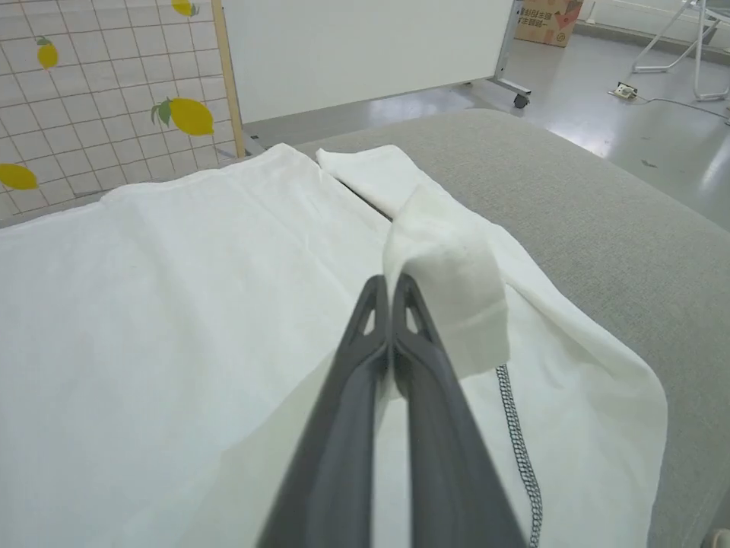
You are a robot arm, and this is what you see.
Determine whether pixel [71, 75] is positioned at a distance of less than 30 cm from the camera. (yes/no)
no
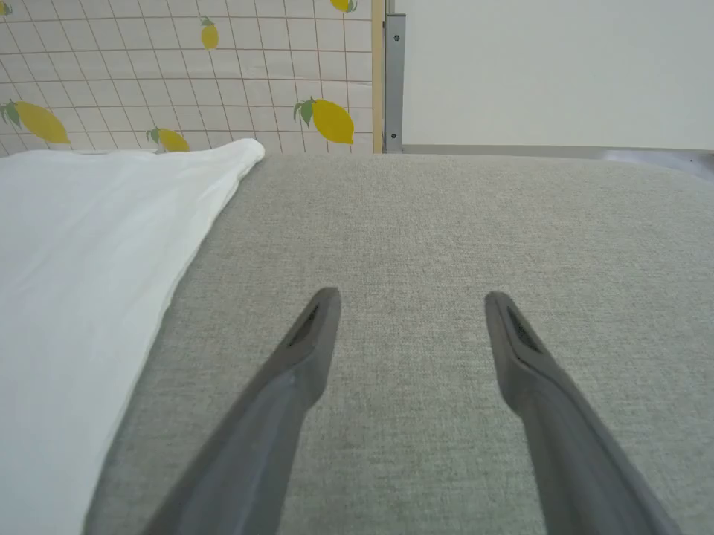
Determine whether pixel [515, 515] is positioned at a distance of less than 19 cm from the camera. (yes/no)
yes
